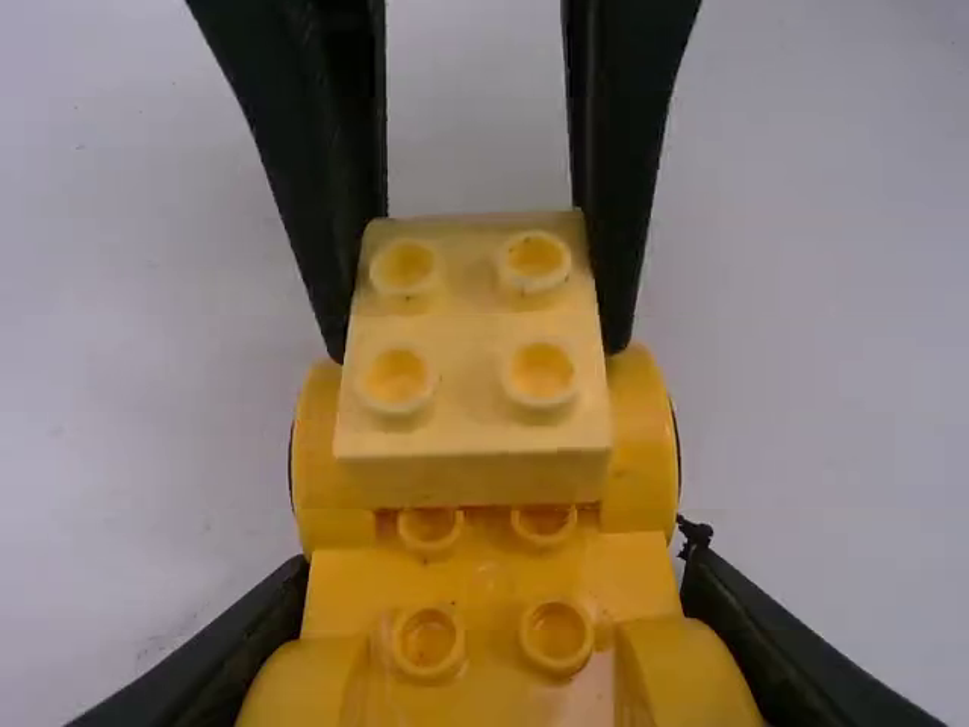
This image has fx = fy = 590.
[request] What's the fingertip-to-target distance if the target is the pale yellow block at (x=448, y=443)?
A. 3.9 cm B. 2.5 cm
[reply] A
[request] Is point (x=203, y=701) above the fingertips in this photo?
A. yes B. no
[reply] B
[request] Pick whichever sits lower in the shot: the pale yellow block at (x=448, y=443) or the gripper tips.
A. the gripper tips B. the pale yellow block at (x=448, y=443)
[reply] A
